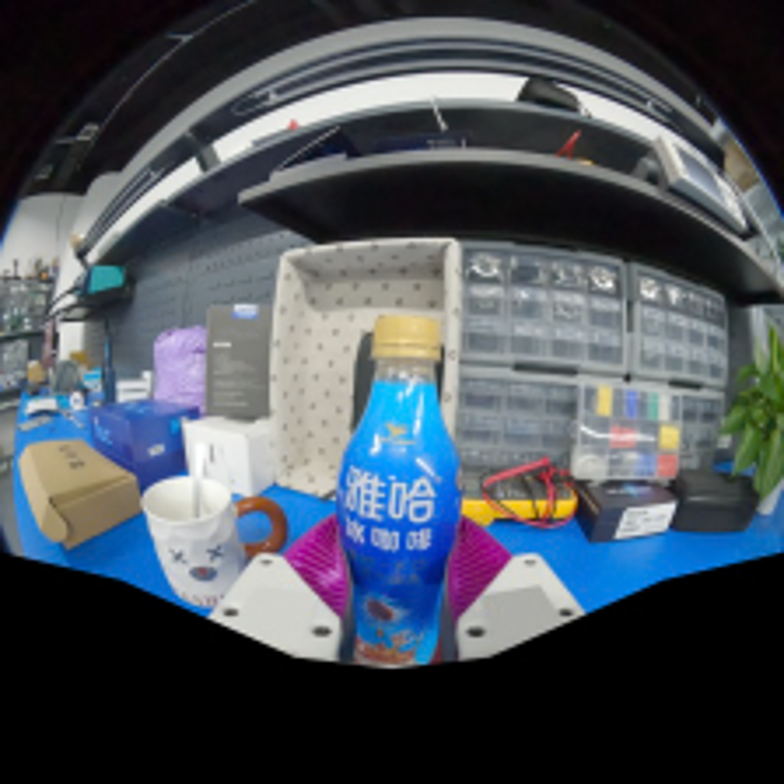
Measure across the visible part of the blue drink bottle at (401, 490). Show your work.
True size ~ 4.6 cm
Edges: (337, 490), (460, 490)
Apparent size = 460 - 337 = 123 px
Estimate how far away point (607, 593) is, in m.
0.185
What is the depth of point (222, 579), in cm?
17.0
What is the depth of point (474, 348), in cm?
43.0
